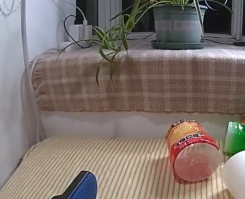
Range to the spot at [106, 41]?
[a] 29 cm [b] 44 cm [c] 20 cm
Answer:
[b]
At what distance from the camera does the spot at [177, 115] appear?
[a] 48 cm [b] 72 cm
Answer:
[a]
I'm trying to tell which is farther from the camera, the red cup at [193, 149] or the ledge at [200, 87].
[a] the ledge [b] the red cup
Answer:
[a]
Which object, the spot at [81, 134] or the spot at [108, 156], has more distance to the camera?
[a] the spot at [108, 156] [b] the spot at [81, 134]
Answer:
[b]
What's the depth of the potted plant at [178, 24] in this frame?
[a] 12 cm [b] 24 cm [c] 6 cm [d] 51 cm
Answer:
[d]
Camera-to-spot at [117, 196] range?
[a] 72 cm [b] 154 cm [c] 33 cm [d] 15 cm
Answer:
[c]
